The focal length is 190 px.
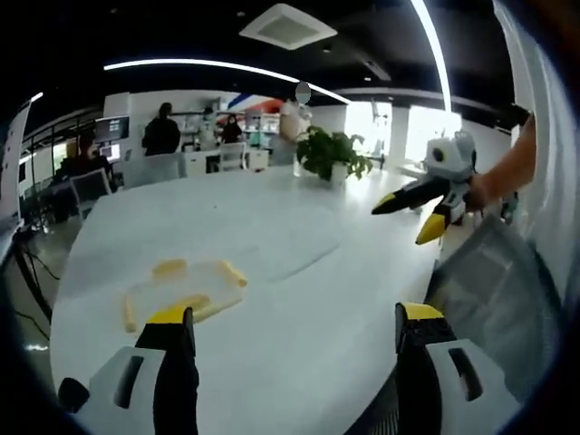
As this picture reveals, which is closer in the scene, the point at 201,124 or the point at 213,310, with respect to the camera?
the point at 213,310

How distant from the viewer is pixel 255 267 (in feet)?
1.060

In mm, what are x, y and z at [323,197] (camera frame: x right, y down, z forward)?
(110, -80, 742)

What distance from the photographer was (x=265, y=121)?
447.3 centimetres

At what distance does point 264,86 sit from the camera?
4607 millimetres

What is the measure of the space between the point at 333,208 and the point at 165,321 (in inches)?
23.28

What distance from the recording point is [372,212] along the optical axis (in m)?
0.292

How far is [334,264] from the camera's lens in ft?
1.146

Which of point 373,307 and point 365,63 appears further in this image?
point 365,63

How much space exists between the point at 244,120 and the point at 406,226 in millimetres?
4675

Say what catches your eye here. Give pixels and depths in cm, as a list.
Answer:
- white tabletop (299,290): 28.0 cm

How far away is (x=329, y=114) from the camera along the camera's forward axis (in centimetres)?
559.4

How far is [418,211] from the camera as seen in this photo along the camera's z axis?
643 millimetres

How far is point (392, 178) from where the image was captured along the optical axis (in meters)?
1.381

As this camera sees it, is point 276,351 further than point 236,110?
No

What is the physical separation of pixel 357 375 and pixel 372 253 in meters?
0.277

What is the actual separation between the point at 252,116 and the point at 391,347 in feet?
15.056

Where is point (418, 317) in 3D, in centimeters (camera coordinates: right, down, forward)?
(6.5, 5.3, 7.6)
